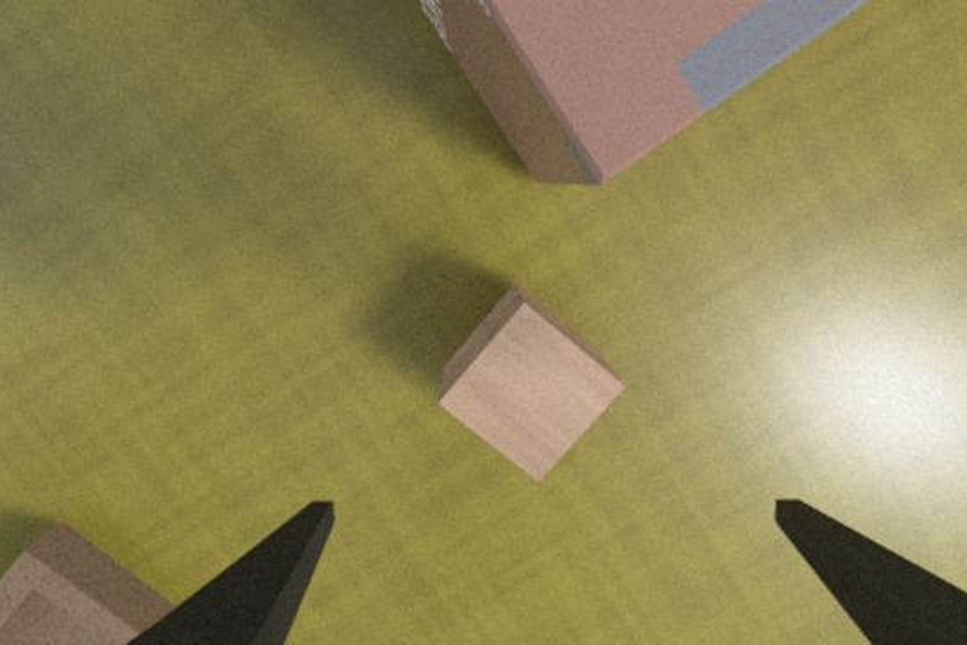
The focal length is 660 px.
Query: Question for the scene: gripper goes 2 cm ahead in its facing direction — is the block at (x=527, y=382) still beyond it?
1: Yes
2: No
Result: 1
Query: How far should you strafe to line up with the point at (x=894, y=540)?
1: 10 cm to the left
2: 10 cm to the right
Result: 2
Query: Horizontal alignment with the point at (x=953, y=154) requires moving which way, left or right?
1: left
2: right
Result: 2
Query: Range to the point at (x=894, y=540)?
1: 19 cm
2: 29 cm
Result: 1
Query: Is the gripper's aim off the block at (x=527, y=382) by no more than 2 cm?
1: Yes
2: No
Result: 1
